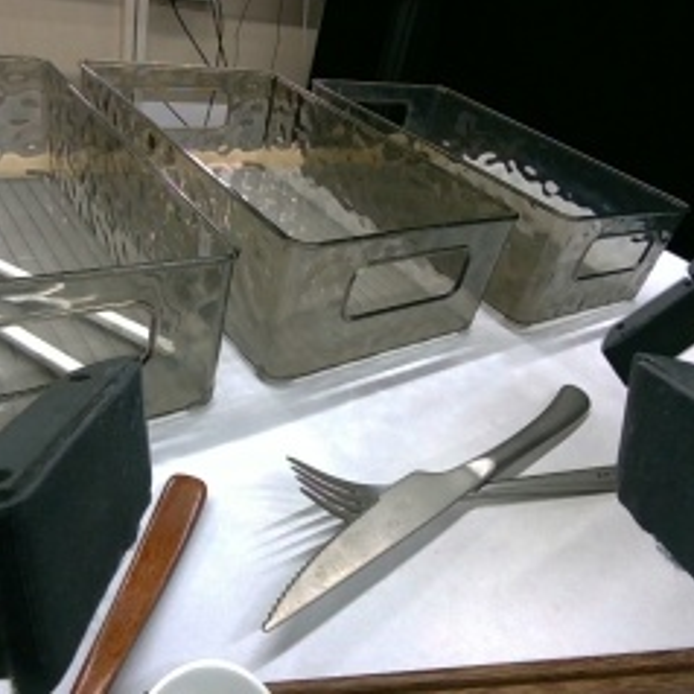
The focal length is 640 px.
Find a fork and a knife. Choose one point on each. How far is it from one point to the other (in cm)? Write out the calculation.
Fork: pixel (342, 497), depth ≈ 25.1 cm
Knife: pixel (427, 491), depth ≈ 25.4 cm
Difference across the image ≈ 3.4 cm
Depth difference = 25.4 - 25.1 = 0.3 cm
Total distance = √(difference across the image² + depth difference²) = √(3.4² + 0.3²) = 3.4 cm
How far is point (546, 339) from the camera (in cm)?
39.9
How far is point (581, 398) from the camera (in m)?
0.34
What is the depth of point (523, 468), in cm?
29.2
